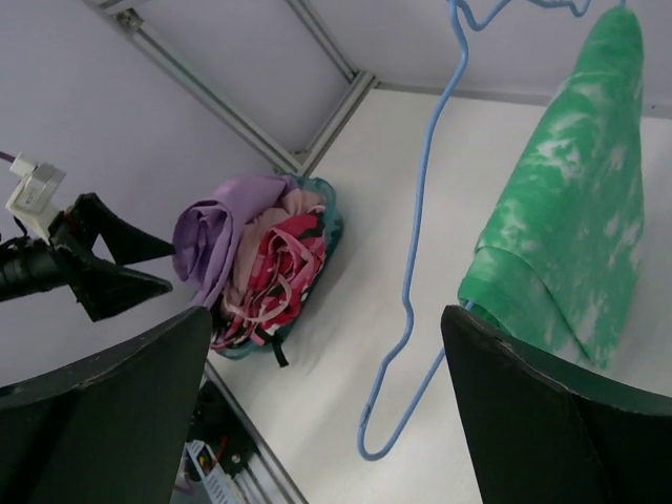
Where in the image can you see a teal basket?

(334, 200)

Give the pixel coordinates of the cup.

I don't see the cup anywhere in the frame.

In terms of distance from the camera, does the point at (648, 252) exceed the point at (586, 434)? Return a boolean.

true

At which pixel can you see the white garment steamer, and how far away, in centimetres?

I don't see any white garment steamer in this image.

